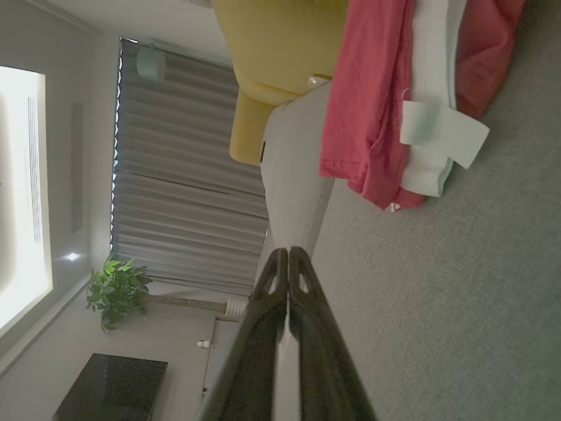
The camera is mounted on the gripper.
The camera is separated from pixel (472, 369) by 0.14 m.
distance from pixel (320, 341) to pixel (58, 196) is roughly 4.02 m
The camera is separated from pixel (320, 341) by 0.06 m.
Between pixel (217, 133) and pixel (135, 399), the one that comes first in depth is pixel (135, 399).
Pixel (201, 87) lies at roughly 3.55 m from the camera.
